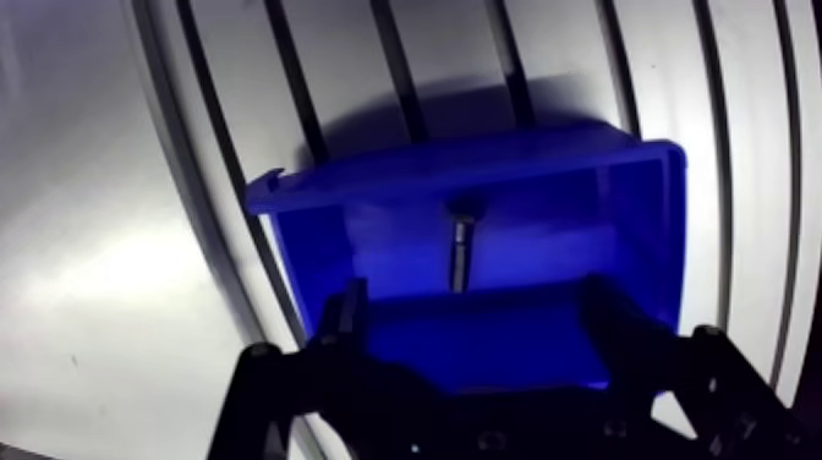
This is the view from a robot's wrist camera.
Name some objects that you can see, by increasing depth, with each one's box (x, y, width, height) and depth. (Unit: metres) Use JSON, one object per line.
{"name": "blue plastic bin", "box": [247, 124, 439, 267], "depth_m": 0.215}
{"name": "black metal bolt", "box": [448, 197, 36, 95], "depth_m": 0.221}

